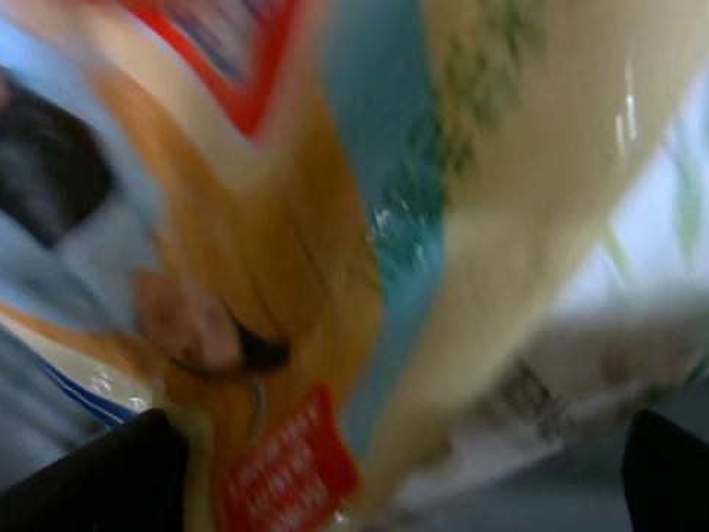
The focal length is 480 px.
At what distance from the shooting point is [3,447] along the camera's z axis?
15.7 centimetres

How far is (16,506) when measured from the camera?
6.5 centimetres

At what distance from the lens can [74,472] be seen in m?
0.074

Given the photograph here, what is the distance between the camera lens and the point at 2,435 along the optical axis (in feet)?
0.512
